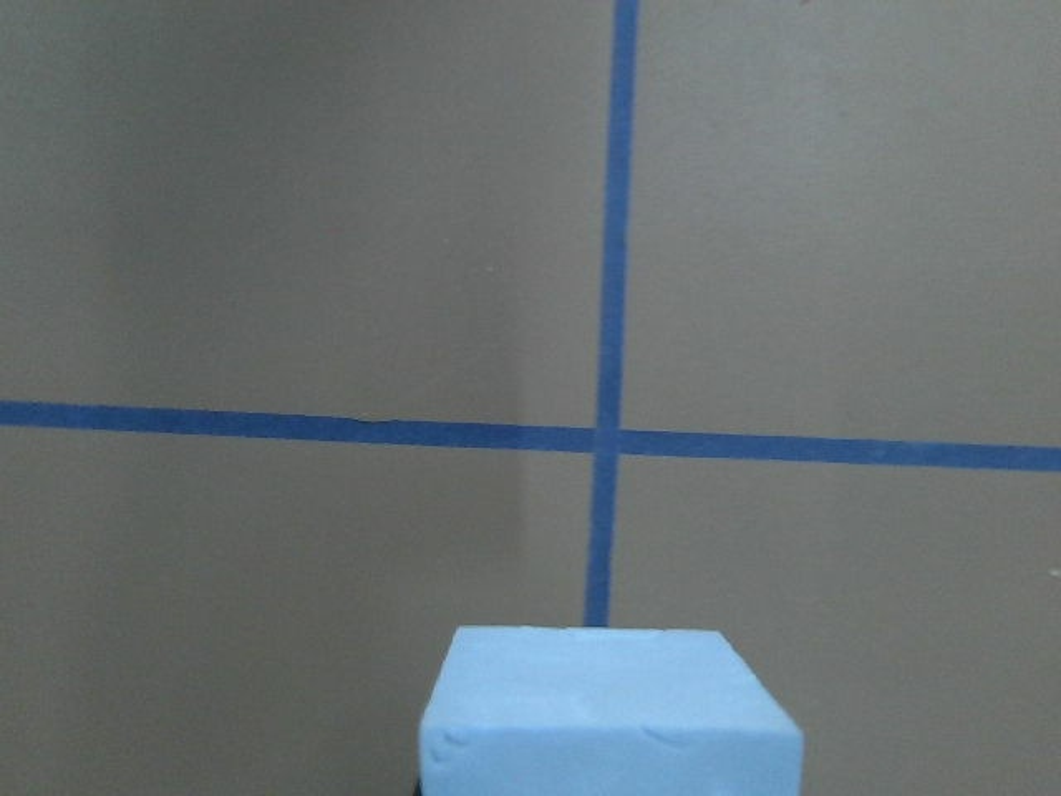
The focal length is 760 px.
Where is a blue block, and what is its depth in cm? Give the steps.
Location: (539, 712)
Endpoints: (426, 711), (781, 711)
Span in pixels = 781 − 426 = 355 px
Real span ≈ 5.7 cm
Depth = focal length × real span / span in pixels = 760 × 5.7 / 355 = 12.2 cm
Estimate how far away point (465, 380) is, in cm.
30.7
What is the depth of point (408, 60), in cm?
31.8
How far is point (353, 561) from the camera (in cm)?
30.2
